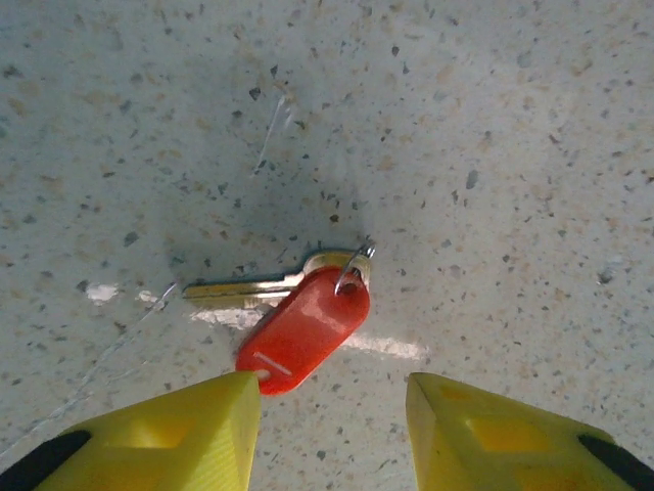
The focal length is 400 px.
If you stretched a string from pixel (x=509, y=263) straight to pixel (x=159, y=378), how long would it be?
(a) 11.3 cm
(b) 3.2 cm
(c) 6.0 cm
a
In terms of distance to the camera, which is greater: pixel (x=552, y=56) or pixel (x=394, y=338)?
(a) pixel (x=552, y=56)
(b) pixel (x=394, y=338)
b
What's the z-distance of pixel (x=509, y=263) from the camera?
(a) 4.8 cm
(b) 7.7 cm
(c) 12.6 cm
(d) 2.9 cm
c
